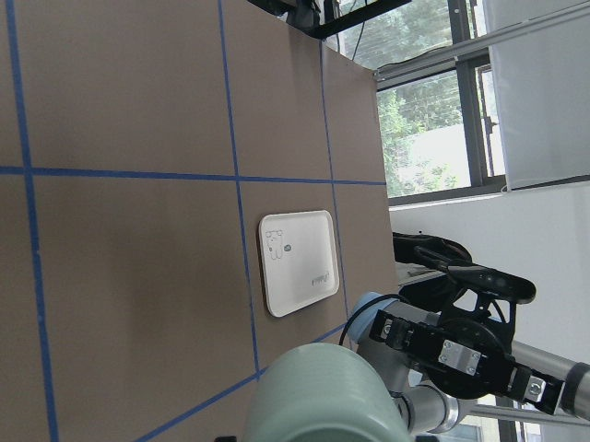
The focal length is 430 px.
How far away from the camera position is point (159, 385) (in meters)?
0.66

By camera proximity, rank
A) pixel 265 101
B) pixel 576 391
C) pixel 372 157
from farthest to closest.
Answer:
pixel 372 157 → pixel 265 101 → pixel 576 391

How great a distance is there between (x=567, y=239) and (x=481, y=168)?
63.4 cm

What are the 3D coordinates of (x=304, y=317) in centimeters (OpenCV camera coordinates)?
(2.3, 22.4, 101.4)

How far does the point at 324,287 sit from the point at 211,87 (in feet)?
1.83

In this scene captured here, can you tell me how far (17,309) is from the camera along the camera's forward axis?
511mm

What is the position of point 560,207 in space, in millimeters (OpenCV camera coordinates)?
(1360, -78, 2183)

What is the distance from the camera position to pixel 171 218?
71.4cm

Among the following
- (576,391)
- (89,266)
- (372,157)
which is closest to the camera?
(576,391)

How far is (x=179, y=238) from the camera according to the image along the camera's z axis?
72.5cm

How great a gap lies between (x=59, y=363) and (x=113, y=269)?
0.460 feet

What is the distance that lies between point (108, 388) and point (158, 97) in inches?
18.04

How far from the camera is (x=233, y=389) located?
79.6 centimetres

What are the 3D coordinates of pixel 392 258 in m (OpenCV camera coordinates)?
(0.340, 0.124, 1.497)

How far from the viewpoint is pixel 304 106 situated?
110.2 cm

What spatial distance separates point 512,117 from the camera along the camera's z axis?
2.30 meters

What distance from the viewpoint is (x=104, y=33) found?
0.64 meters

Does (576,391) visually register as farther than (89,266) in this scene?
No

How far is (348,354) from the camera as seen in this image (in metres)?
0.19

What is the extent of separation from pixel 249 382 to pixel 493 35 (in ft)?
3.88

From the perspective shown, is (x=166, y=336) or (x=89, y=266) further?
(x=166, y=336)

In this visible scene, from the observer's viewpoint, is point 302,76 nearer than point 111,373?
No
